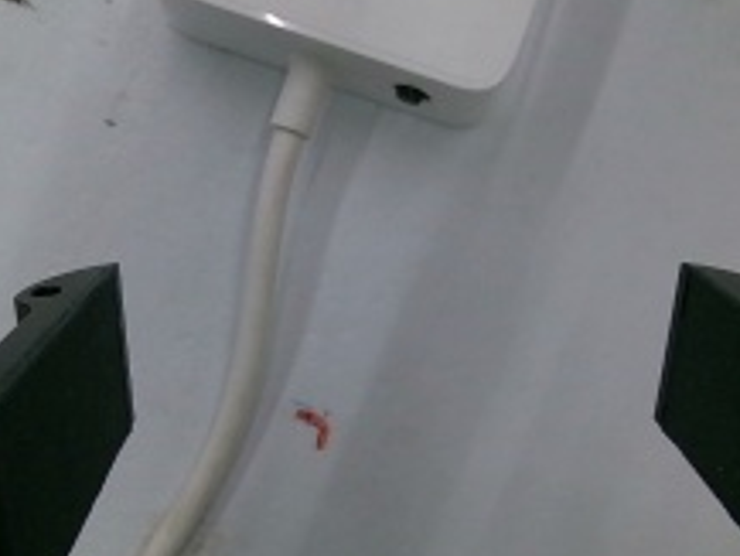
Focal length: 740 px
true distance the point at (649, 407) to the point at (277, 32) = 12.7 cm
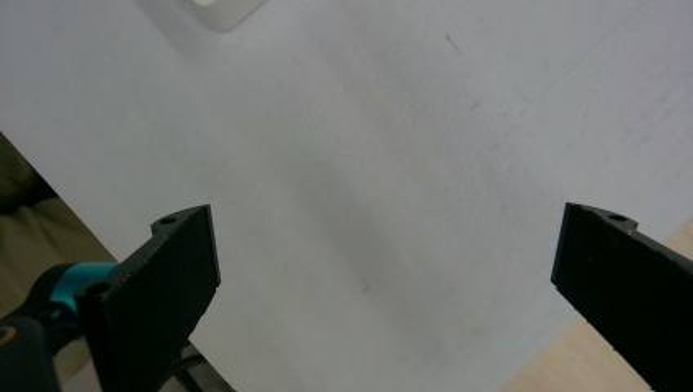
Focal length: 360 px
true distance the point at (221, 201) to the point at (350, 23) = 13.2 cm
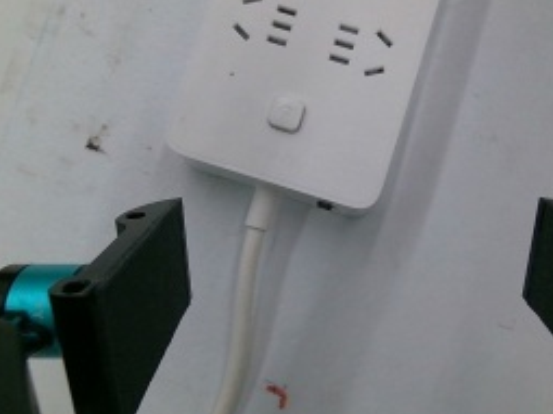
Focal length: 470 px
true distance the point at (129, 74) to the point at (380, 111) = 11.6 cm
